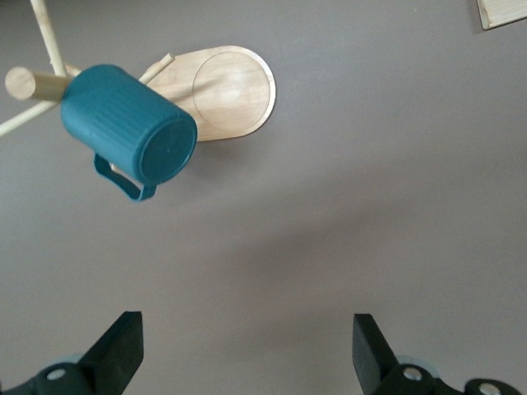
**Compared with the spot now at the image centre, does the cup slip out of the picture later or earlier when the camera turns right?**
Earlier

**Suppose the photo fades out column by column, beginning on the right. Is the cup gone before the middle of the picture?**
No

